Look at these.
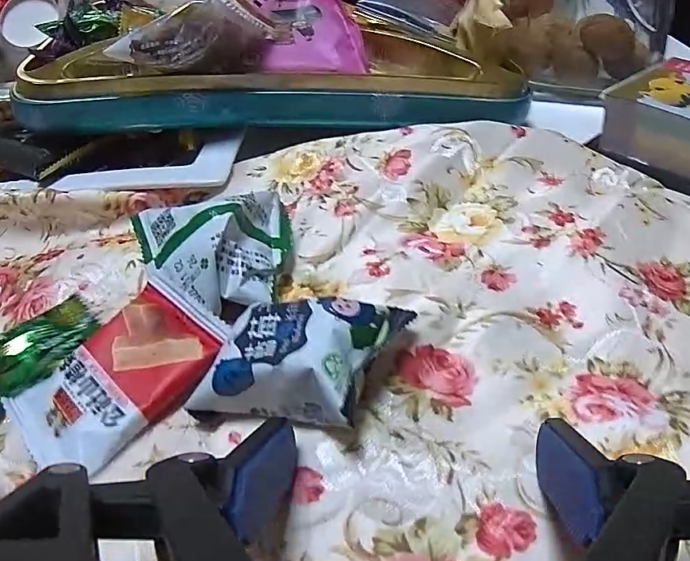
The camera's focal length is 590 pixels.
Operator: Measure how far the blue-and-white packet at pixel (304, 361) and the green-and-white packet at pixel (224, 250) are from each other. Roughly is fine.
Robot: About 63 millimetres, straight-line.
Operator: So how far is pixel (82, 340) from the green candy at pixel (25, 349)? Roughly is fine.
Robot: My estimate is 23 millimetres.
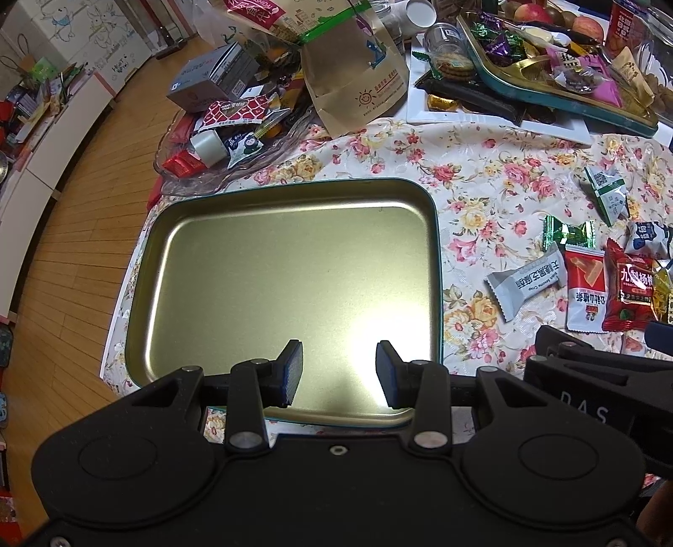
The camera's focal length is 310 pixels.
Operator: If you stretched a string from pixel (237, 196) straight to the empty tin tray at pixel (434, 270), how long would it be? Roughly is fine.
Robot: It's about 207 millimetres.
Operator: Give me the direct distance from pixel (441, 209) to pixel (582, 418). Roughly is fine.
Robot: About 248 millimetres apart.
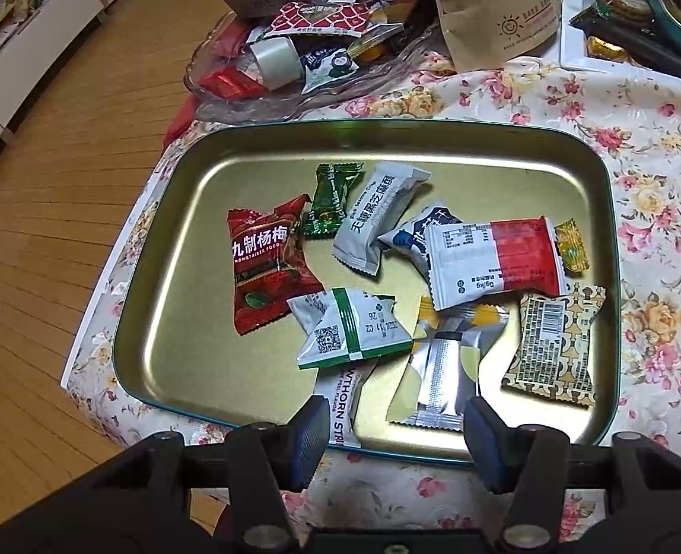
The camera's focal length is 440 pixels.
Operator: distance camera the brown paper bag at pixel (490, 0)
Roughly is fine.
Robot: Estimated at 285 millimetres.
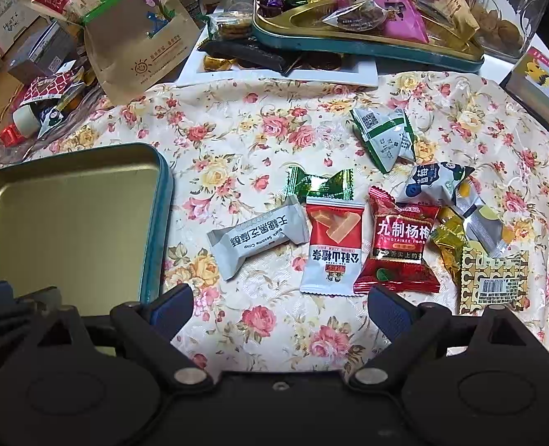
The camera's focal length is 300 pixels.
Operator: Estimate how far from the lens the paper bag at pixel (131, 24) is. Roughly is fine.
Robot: Roughly 279 millimetres from the viewpoint.
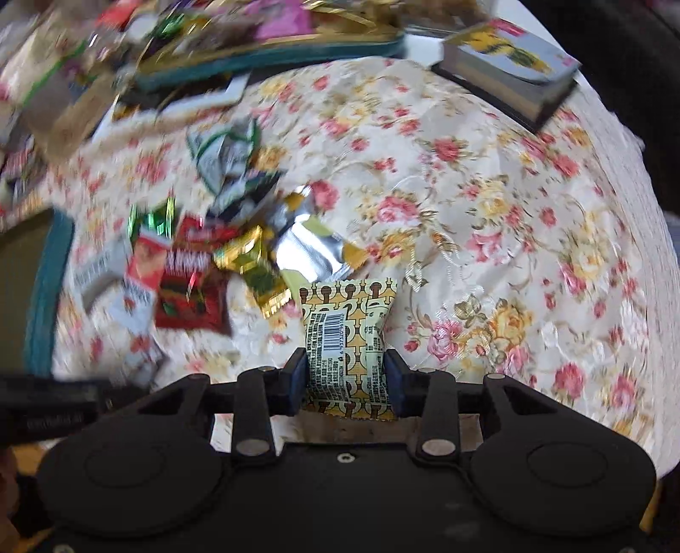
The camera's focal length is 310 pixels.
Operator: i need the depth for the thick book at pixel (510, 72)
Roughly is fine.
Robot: The thick book at pixel (510, 72) sits about 207 millimetres away.
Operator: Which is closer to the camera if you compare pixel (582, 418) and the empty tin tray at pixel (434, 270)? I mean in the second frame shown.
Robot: Pretty sure it's pixel (582, 418).
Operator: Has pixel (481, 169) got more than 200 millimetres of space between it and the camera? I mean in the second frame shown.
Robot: Yes.
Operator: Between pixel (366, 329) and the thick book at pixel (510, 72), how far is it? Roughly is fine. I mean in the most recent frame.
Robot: Close to 252 millimetres.
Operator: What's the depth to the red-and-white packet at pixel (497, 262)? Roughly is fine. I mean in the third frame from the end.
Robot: It's 224 millimetres away.
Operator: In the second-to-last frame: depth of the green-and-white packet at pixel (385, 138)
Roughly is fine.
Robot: Roughly 251 millimetres from the viewpoint.
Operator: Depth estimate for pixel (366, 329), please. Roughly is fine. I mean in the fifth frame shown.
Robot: About 132 millimetres.
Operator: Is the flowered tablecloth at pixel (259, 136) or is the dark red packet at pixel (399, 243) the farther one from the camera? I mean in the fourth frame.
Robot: The flowered tablecloth is farther.
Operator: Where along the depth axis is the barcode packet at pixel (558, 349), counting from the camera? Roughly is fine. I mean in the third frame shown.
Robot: Looks like 205 millimetres.
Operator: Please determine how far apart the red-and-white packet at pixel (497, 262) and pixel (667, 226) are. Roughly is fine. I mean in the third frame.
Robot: The distance is about 133 millimetres.
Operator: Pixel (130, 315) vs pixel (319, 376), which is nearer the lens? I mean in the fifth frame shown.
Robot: Pixel (319, 376) is closest.
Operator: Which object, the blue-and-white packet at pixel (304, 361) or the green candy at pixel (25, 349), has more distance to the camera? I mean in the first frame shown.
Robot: The green candy, by depth.
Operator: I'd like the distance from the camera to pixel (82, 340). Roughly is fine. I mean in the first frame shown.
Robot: 196 millimetres.
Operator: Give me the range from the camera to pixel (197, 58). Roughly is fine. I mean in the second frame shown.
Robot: Roughly 349 millimetres.
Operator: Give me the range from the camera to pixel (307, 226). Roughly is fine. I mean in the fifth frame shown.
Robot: I'd say 193 millimetres.
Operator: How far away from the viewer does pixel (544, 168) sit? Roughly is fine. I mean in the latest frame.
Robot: Around 211 millimetres.
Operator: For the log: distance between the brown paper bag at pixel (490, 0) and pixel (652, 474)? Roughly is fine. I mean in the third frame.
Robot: About 344 millimetres, straight-line.
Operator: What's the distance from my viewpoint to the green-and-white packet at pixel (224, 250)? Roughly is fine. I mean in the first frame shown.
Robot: It's about 202 millimetres away.
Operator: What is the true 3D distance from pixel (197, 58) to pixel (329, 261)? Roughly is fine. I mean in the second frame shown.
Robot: 374 millimetres or so.
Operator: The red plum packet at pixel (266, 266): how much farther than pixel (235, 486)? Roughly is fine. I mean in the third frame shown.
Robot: That's about 189 millimetres.
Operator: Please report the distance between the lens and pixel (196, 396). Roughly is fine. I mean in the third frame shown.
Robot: It's about 270 millimetres away.
